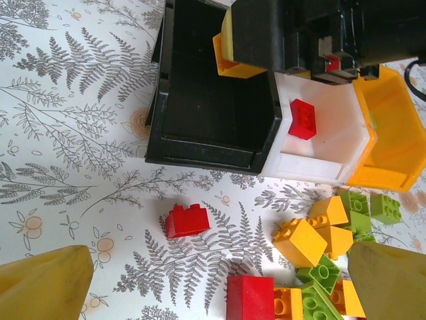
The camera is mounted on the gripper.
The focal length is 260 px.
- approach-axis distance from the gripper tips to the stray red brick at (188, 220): 11.0cm
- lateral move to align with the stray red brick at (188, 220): left 2.6cm
